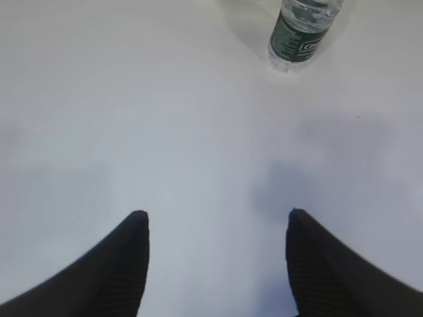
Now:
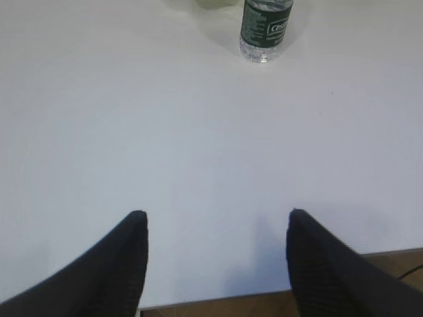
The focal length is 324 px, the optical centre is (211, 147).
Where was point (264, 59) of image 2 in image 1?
[292, 70]
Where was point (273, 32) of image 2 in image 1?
[306, 49]
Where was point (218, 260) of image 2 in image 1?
[221, 287]
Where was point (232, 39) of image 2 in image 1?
[262, 39]
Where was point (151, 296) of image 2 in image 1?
out of view
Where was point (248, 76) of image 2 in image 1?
[272, 88]
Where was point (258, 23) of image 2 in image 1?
[290, 40]
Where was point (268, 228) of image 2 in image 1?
[271, 261]
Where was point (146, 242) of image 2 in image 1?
on the gripper
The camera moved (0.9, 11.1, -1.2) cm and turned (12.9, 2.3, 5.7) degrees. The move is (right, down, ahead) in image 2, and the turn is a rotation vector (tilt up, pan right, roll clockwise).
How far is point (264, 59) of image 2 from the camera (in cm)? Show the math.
Match in image 1: (292, 70)
Lens distortion: small
With the camera's turn undone = (292, 70) rotated by (-12.9, -2.3, -5.7) degrees = (272, 138)
Shift in y = 138 - 59 = 79 px
Pixels from centre = 138 - 147 = -9 px
Depth = (focal length * move down - pixels from centre * move ahead) / shift = (324 * 11.1 - (-9) * (-1.2)) / 79 = (3596.4 - 10.8) / 79 = 3585.6 / 79 = 45.4 cm
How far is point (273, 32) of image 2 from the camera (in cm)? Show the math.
Match in image 1: (306, 49)
Lens distortion: small
With the camera's turn undone = (306, 49) rotated by (-12.9, -2.3, -5.7) degrees = (282, 118)
Shift in y = 118 - 32 = 86 px
Pixels from centre = 118 - 147 = -29 px
Depth = (focal length * move down - pixels from centre * move ahead) / shift = (324 * 11.1 - (-29) * (-1.2)) / 86 = (3596.4 - 34.8) / 86 = 3561.6 / 86 = 41.4 cm
